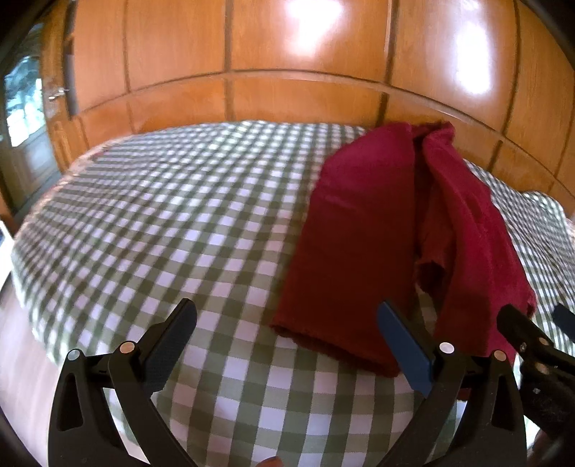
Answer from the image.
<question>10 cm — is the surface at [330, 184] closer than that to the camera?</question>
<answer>No</answer>
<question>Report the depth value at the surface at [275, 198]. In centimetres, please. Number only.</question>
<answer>26.6</answer>
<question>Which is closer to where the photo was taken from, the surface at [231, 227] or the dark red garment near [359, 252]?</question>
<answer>dark red garment near [359, 252]</answer>
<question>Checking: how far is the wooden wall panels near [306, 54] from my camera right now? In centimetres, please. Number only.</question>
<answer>38.7</answer>
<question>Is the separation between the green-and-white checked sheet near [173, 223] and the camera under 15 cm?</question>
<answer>No</answer>
